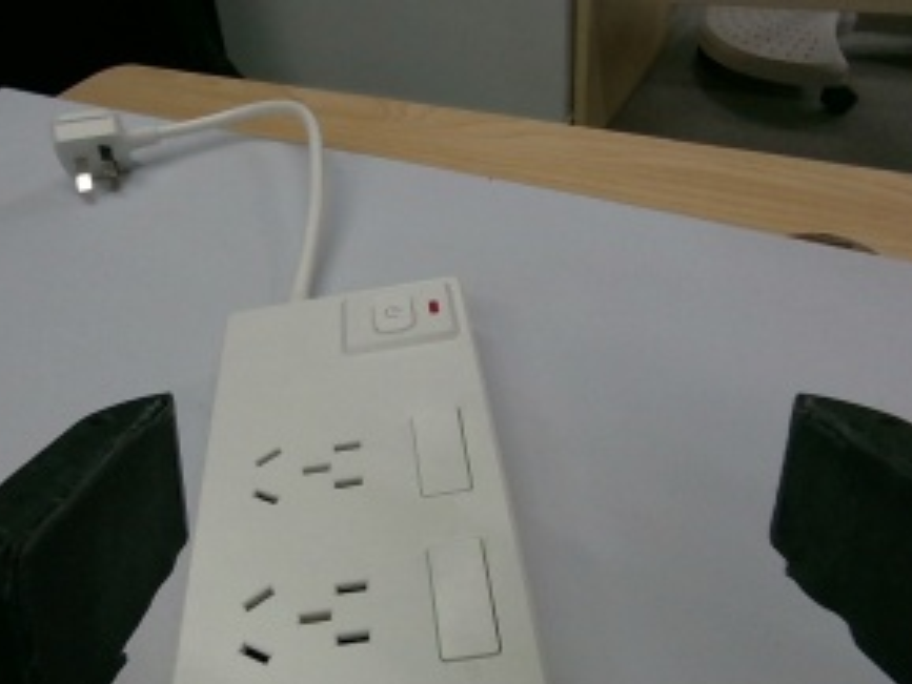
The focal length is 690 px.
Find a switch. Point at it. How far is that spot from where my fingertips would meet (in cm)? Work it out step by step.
Where the fingertips would meet: at (469, 417), depth ≈ 11.2 cm
Switch: at (456, 559), depth ≈ 16.7 cm
Ahead = object depth - fingertip depth = 16.7 - 11.2 = 5.5 cm
Right of the fingertips ≈ 0.1 cm
Down from the fingertips ≈ 3.8 cm
Distance = sqrt(ahead^2 + right^2 + down^2) = sqrt(5.5^2 + 0.1^2 + 3.8^2) = 6.7 cm
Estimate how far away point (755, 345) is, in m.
0.233
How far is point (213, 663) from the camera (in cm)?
15.8
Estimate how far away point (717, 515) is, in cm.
19.2
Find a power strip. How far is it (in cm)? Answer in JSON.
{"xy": [358, 638], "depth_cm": 15.7}
